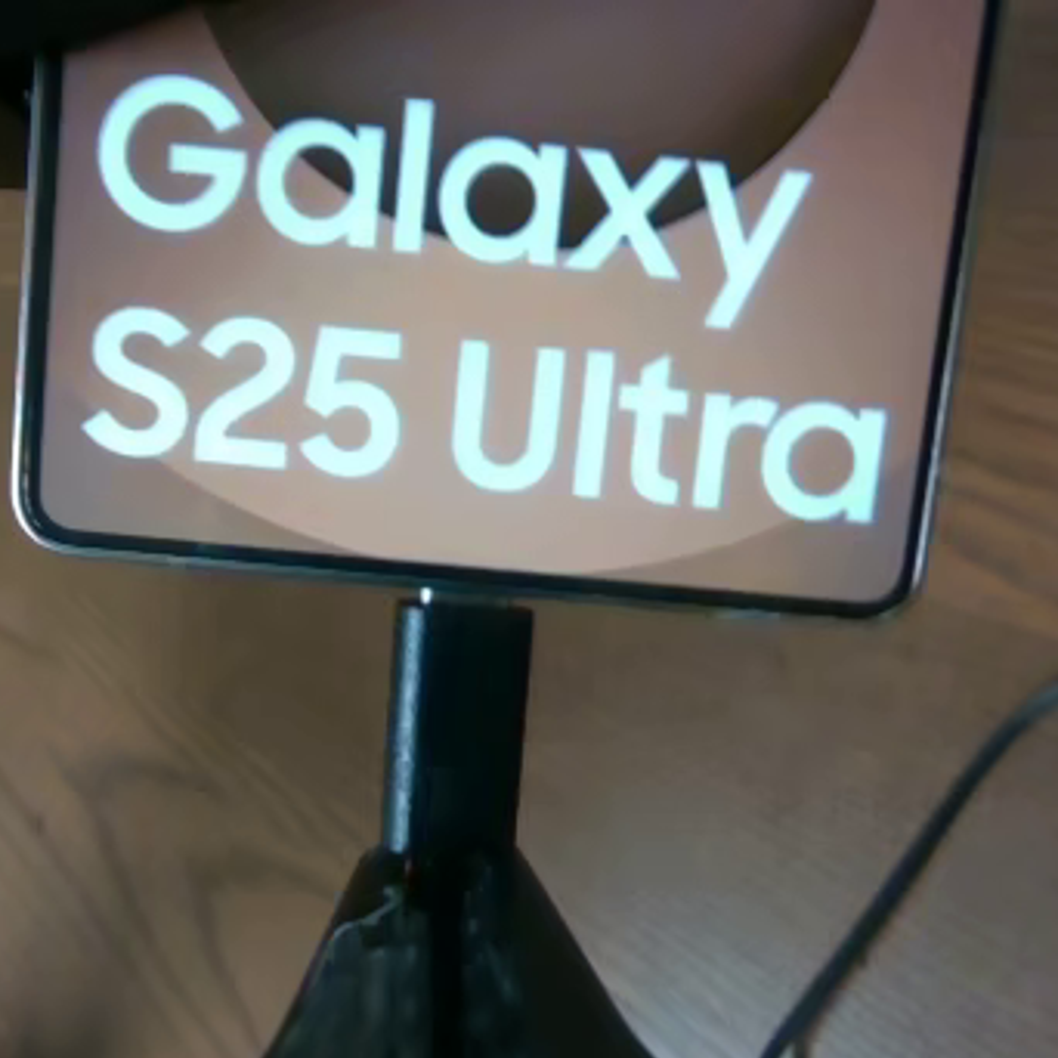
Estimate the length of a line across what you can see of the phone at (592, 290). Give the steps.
Physical size ≈ 7.5 cm
Opposite edges: (29, 258), (955, 311)
Apparent size = √((955 - 29)² + (311 - 258)²) = 928 px
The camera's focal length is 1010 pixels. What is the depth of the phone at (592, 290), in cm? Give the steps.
Depth = focal length × physical size / apparent size = 1010 × 7.5 / 928 = 8.2 cm
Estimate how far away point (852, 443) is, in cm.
8.3
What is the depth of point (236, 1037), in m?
0.39
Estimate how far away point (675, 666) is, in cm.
33.9
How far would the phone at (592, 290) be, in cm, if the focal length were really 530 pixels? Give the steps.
Depth = focal length × physical size / apparent size = 530 × 7.5 / 928 = 4.3 cm
